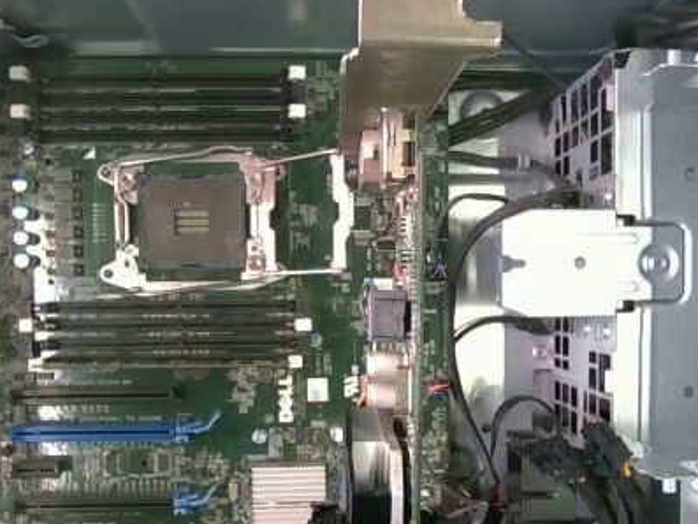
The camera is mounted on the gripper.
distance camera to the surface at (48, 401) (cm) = 37.7
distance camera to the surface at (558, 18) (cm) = 34.4
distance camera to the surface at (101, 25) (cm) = 35.7
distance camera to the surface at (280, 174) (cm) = 38.9
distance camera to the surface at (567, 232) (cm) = 31.5
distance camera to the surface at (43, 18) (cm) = 34.8
